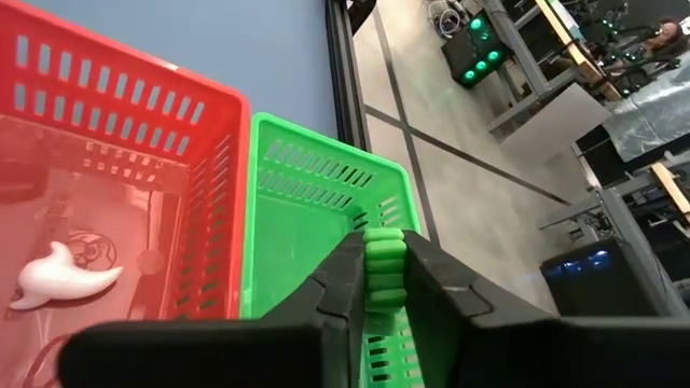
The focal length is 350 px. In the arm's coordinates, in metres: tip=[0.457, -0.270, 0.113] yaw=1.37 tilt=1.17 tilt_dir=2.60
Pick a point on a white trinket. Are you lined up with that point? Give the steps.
White trinket: pixel (59, 280)
Where the gripper would land if lowered vertically: (376, 253)
Error right in the picture ~ -0.077 m
Error up in the picture ~ 0.006 m, ignoring height (the point only appears below the landing spot because of the viewpoint)
Picture right, in the arm's axes = (cos(yaw), sin(yaw)) = (cos(1.37), sin(1.37)) = (0.199, 0.980)
Picture up, in the arm's axes = (-sin(yaw), cos(yaw)) = (-0.980, 0.199)
Move = error right * picture right + error up * picture up = -0.077 * (0.199, 0.980) + 0.006 * (-0.980, 0.199) = (-0.021, -0.074) m
Target = tip + move = (0.457, -0.270) + (-0.021, -0.074) = (0.436, -0.344) m
Distance to move = sqrt((-0.021)**2 + (-0.074)**2) = 0.077 m
Lined up (within 0.02 m)? 0.077 >= 0.02, so no
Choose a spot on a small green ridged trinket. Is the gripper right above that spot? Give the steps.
Small green ridged trinket: pixel (383, 269)
Where the gripper would land if lowered vertically: (376, 253)
Error right in the picture ~ -0.004 m
Error up in the picture ~ -0.010 m
Picture right, in the arm's axes = (cos(yaw), sin(yaw)) = (cos(1.37), sin(1.37)) = (0.199, 0.980)
Picture up, in the arm's axes = (-sin(yaw), cos(yaw)) = (-0.980, 0.199)
Move = error right * picture right + error up * picture up = -0.004 * (0.199, 0.980) + (-0.010) * (-0.980, 0.199) = (0.009, -0.006) m
Target = tip + move = (0.457, -0.270) + (0.009, -0.006) = (0.466, -0.276) m
Distance to move = sqrt(0.009**2 + (-0.006)**2) = 0.011 m
Lined up (within 0.02 m)? 0.011 < 0.02, so yes
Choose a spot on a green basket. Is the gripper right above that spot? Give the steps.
Green basket: pixel (313, 205)
Where the gripper would land if lowered vertically: (376, 253)
Error right in the picture ~ 0.037 m, ignoring height (the point only appears left of the landing spot because of the viewpoint)
Error up in the picture ~ 0.095 m
Picture right, in the arm's axes = (cos(yaw), sin(yaw)) = (cos(1.37), sin(1.37)) = (0.199, 0.980)
Picture up, in the arm's axes = (-sin(yaw), cos(yaw)) = (-0.980, 0.199)
Move = error right * picture right + error up * picture up = 0.037 * (0.199, 0.980) + 0.095 * (-0.980, 0.199) = (-0.086, 0.055) m
Target = tip + move = (0.457, -0.270) + (-0.086, 0.055) = (0.371, -0.215) m
Distance to move = sqrt((-0.086)**2 + 0.055**2) = 0.102 m
Lined up (within 0.02 m)? 0.102 >= 0.02, so no
